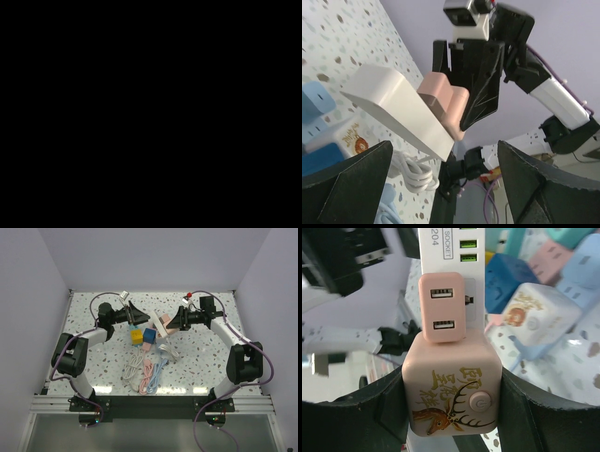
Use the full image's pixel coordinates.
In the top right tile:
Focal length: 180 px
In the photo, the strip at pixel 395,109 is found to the left of the gripper.
